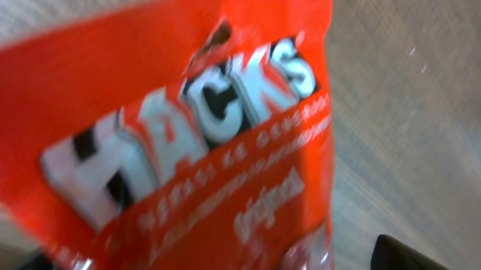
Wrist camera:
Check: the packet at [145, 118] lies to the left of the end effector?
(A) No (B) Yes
(B)
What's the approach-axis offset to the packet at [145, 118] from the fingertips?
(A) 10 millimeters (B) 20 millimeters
(B)
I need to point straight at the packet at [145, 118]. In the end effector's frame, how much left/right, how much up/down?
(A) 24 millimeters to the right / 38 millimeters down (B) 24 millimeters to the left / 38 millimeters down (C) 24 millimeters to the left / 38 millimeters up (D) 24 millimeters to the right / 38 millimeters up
(C)
